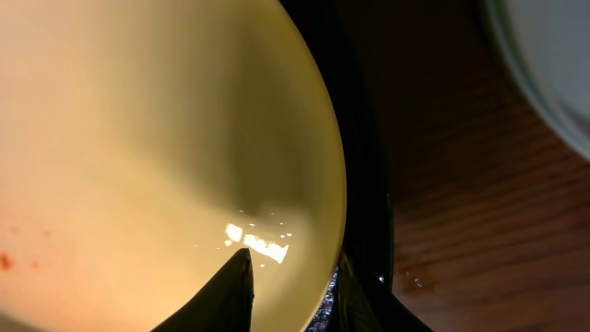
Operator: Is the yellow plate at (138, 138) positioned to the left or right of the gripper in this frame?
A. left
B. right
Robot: A
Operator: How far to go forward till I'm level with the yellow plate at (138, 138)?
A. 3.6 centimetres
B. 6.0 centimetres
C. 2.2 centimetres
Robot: A
